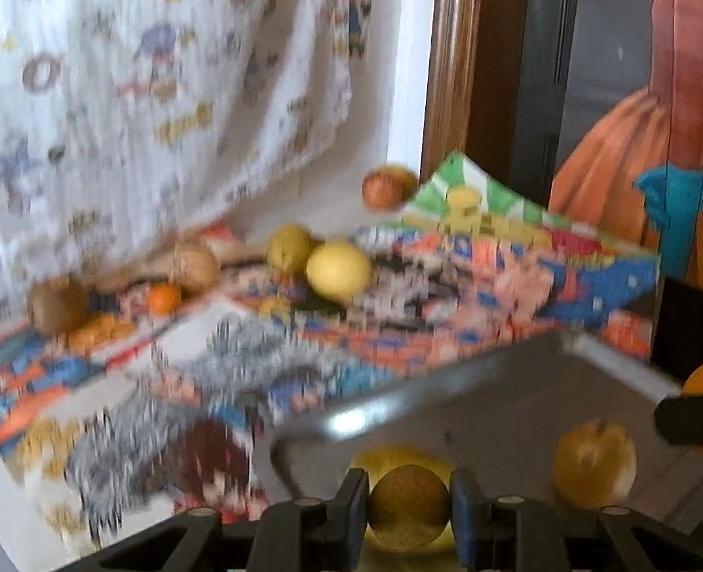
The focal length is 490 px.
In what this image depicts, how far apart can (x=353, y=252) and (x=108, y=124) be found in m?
0.27

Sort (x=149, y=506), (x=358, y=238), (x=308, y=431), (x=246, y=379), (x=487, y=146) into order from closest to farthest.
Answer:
1. (x=149, y=506)
2. (x=308, y=431)
3. (x=246, y=379)
4. (x=358, y=238)
5. (x=487, y=146)

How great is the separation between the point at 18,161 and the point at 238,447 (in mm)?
314

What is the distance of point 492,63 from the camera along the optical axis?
756 millimetres

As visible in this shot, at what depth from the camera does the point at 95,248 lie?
0.44m

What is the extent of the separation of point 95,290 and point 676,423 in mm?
504

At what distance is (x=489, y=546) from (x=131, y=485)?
228mm

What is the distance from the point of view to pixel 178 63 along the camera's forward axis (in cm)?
43.7

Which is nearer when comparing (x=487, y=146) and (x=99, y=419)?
(x=99, y=419)

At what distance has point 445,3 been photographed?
67.8 centimetres

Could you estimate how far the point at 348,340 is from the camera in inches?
15.98

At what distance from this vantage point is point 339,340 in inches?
15.82

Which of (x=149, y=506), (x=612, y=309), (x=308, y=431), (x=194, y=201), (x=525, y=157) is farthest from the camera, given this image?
(x=525, y=157)

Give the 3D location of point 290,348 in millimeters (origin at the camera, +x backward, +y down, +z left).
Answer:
(-389, 50, 49)

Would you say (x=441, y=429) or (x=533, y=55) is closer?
(x=441, y=429)

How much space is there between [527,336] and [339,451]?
0.631 ft

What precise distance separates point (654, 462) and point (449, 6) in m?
0.70

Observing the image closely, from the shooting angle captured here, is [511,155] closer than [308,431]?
No

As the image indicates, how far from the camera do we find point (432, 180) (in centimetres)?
76.1

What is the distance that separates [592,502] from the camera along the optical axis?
21.7 centimetres

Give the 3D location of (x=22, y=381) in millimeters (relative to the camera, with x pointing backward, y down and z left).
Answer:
(-331, 65, 276)

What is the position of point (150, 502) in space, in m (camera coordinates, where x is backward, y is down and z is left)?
(-0.232, 0.113, 0.114)

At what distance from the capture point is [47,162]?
36.5 cm
